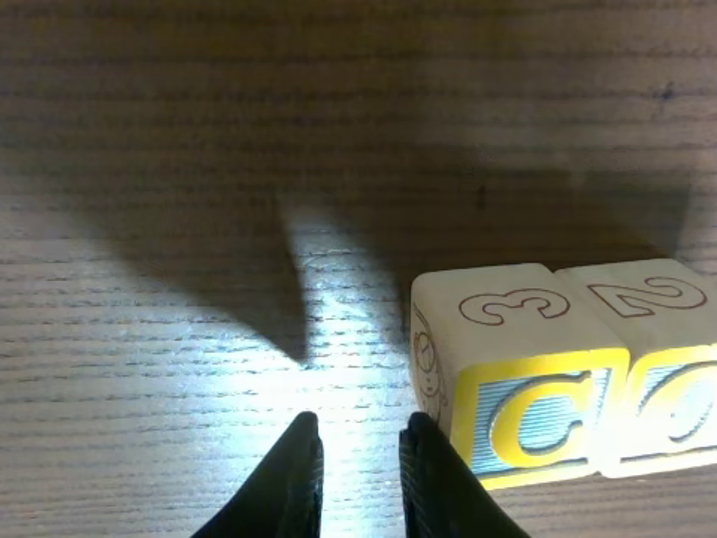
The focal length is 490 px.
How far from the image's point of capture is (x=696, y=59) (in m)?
0.09

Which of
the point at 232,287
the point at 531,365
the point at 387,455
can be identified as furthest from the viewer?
the point at 387,455

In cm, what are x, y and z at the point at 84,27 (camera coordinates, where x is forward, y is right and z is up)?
(7.3, -4.2, 3.7)

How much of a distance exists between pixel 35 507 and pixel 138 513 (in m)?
0.02

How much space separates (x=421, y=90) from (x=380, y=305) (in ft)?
0.14

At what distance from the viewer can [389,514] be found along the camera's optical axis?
133mm

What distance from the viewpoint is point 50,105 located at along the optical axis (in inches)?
3.04

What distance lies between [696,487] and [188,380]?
5.98 inches

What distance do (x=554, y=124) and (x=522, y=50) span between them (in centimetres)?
1.5

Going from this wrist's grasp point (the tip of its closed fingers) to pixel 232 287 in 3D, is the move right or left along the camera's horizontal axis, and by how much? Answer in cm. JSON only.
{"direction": "left", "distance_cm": 2.4}

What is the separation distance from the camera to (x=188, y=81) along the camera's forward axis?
3.08 inches

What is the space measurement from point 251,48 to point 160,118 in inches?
0.75

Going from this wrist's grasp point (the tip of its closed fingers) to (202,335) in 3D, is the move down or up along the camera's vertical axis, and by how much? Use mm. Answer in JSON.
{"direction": "up", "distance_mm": 20}

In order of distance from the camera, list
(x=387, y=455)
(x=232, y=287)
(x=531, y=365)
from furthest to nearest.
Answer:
(x=387, y=455) → (x=232, y=287) → (x=531, y=365)

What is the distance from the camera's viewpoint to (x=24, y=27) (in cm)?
7.2

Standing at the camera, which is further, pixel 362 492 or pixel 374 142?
pixel 362 492

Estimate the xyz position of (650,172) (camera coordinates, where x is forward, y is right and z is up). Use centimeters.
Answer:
(9.7, 5.8, 1.9)

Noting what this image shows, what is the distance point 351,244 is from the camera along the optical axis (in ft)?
0.31

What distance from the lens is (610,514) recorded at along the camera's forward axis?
0.15 metres

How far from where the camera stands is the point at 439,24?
0.08 meters

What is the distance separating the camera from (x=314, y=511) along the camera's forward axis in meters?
0.09

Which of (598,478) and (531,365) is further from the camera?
(598,478)

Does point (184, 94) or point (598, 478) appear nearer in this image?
point (184, 94)

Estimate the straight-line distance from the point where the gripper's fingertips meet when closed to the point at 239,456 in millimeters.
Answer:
36

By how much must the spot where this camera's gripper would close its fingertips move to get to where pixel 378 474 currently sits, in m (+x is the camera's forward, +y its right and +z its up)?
(0.030, 0.006, -0.019)

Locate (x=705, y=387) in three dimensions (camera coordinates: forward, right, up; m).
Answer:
(0.082, 0.059, -0.020)

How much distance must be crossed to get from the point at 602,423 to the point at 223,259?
0.243 feet
